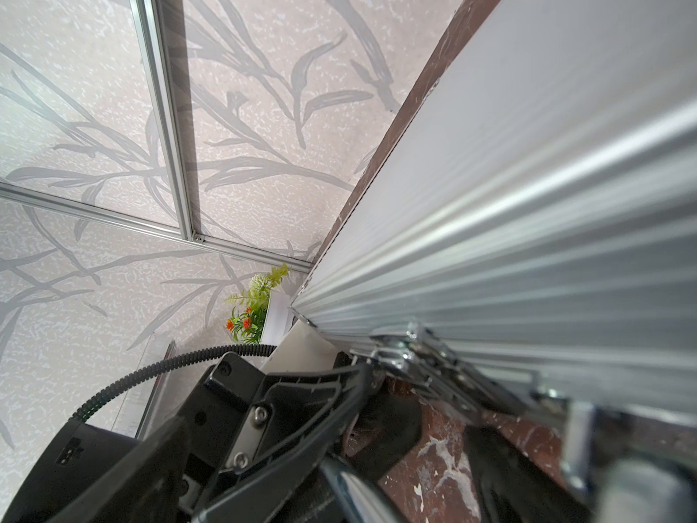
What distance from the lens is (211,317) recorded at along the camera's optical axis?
0.838 m

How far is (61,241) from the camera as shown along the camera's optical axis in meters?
0.764

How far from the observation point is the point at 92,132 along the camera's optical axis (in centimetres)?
59.1

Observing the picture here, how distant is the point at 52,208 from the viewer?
0.782 metres

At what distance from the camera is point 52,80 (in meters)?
0.496

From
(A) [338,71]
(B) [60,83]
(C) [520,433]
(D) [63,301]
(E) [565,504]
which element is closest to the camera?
(E) [565,504]

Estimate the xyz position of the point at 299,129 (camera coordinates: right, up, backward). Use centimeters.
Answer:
(-9.8, 23.7, -56.4)

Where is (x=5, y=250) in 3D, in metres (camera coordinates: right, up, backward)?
(-0.925, 0.027, -0.705)

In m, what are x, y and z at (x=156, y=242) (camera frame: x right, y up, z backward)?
(-0.598, 0.056, -0.859)

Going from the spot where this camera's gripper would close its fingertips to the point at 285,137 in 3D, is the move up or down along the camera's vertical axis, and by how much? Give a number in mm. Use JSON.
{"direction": "up", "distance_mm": 282}

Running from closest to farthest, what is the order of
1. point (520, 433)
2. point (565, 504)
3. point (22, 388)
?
point (565, 504), point (520, 433), point (22, 388)

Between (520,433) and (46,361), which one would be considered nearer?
(520,433)

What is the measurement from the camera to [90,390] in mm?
668

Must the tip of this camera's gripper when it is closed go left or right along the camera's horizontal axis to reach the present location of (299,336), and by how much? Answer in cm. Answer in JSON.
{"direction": "left", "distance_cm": 2.6}

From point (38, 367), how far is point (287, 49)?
87.8 centimetres

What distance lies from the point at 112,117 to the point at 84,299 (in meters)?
0.473

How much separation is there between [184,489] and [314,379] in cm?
7.2

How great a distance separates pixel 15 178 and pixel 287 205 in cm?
75.7

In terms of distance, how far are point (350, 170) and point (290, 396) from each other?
0.557 metres

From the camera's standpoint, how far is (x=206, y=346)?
2.641 ft

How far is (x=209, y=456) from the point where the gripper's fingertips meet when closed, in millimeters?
76

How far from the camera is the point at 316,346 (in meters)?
0.201

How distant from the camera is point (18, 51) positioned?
455 mm

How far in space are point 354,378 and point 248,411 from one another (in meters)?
0.067

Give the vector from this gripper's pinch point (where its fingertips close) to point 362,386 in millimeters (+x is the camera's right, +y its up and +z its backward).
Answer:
(13, 9, -12)

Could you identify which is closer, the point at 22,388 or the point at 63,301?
the point at 22,388

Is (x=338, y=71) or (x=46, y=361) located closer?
(x=338, y=71)
